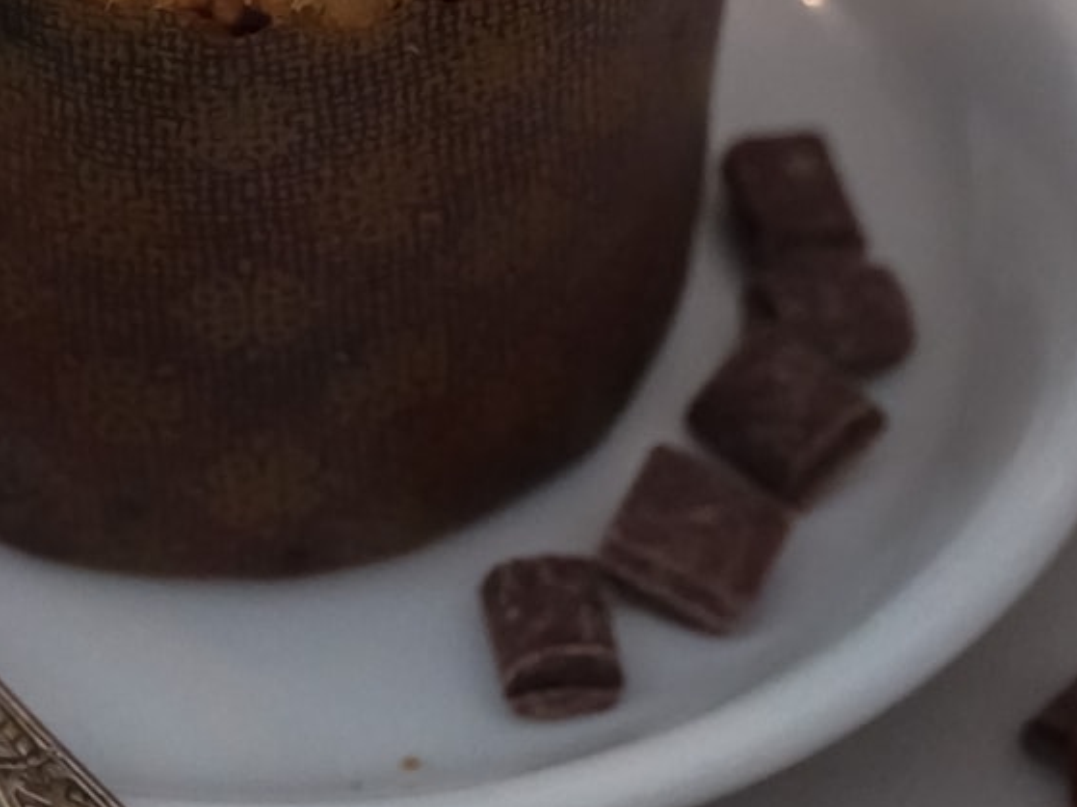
<question>3 cm of clearance, enough for the chocolate chunk @ 783,415?
a. Yes b. No</question>
<answer>a. Yes</answer>
<question>Along the viewing direction, how far away is the chocolate chunk @ 783,415?
a. 73.7 cm b. 36.7 cm</question>
<answer>b. 36.7 cm</answer>
<question>Distance between the chocolate chunk @ 783,415 and the white ceramic plate @ 253,667 please
a. 9.5 cm b. 4.6 cm</question>
<answer>b. 4.6 cm</answer>
